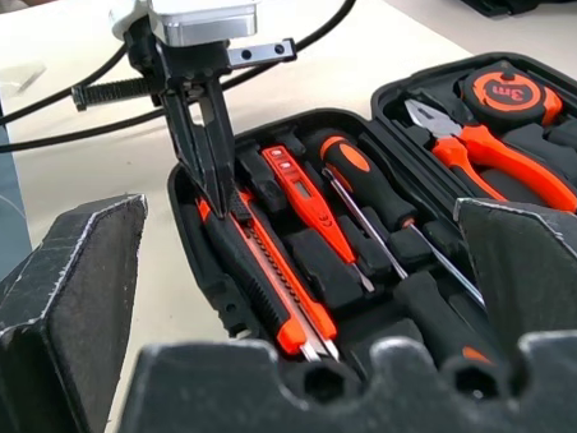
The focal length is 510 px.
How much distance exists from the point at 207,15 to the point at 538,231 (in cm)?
17.5

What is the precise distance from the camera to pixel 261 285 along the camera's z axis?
25.5 cm

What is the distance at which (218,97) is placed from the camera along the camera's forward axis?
0.269 metres

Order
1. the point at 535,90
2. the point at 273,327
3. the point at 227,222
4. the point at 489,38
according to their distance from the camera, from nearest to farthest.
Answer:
the point at 273,327 < the point at 227,222 < the point at 535,90 < the point at 489,38

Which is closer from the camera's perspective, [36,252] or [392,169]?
[36,252]

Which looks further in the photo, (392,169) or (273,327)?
(392,169)

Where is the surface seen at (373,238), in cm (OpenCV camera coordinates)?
(4.6, 1.2, 28.4)

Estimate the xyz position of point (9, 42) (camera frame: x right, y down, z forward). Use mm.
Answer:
(-293, -182, 515)

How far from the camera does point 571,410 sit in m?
0.046

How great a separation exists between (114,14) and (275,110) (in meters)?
0.169

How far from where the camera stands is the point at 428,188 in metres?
0.292

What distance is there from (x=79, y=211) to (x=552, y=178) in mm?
280

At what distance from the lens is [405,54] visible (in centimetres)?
45.8

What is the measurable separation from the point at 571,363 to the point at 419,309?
202mm

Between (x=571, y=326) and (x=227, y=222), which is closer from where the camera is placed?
(x=571, y=326)

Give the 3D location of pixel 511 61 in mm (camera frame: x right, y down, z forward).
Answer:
(163, -114, 376)

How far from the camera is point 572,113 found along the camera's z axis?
13.45 inches

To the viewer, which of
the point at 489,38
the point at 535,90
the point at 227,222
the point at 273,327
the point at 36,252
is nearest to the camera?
the point at 36,252

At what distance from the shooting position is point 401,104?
0.367 m

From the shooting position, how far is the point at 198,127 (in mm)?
274

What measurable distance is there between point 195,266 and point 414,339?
0.115m

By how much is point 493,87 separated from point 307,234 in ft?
0.590

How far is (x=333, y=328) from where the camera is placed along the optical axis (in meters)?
0.248
